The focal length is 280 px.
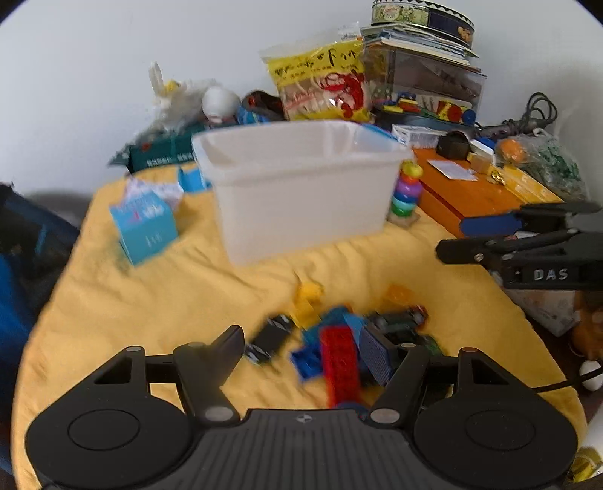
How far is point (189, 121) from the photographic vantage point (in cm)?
56.8

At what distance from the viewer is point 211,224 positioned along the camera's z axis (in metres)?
0.392

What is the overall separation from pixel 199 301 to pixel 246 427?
0.824 feet

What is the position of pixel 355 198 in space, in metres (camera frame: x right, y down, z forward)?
(0.068, -0.088, 0.338)

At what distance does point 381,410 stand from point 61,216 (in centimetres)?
104.3

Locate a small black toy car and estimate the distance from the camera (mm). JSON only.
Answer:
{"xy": [270, 339], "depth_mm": 249}

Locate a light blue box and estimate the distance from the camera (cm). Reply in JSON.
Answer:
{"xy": [145, 226], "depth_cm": 32.1}

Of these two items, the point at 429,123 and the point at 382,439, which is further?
the point at 429,123

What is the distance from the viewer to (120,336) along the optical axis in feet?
0.788

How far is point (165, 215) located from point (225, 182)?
0.133 metres

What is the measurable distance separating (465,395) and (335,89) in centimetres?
63.7

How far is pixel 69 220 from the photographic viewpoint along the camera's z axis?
0.691m

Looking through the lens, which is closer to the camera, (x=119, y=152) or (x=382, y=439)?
(x=382, y=439)

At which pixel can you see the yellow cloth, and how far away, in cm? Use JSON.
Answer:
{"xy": [158, 302], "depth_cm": 28.0}

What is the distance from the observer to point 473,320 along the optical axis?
278 millimetres

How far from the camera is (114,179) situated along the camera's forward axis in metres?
0.672

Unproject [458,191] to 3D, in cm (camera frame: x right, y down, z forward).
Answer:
(24.7, -12.1, 38.0)

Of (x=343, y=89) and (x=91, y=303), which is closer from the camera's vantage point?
(x=91, y=303)

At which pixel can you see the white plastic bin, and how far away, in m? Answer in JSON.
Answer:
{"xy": [302, 189], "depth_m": 0.294}

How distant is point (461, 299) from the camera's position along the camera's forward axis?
302 mm

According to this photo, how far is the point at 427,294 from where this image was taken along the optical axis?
30.9 centimetres

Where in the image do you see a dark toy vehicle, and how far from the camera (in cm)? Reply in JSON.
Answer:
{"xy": [401, 322], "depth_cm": 23.9}

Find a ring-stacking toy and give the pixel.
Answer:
(405, 194)
